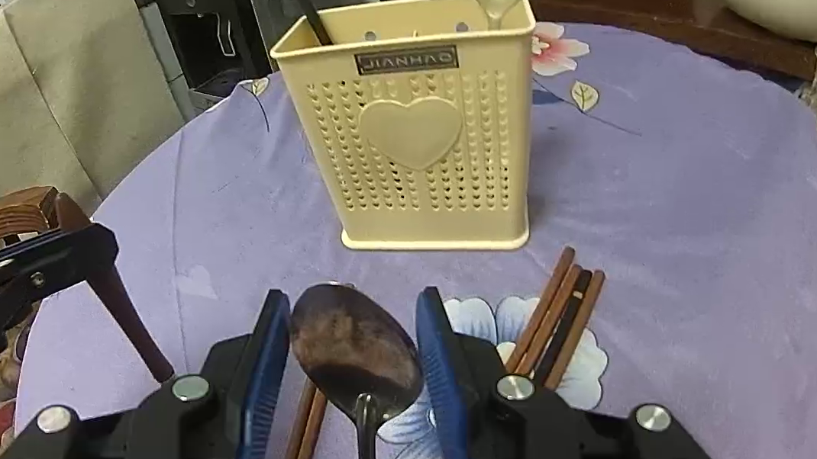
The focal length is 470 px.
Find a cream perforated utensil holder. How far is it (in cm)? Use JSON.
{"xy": [411, 139], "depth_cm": 26.0}
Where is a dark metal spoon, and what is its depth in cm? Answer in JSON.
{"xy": [357, 360], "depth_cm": 11.0}
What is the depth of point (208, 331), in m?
0.298
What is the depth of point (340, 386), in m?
0.114
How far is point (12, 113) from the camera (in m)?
0.793
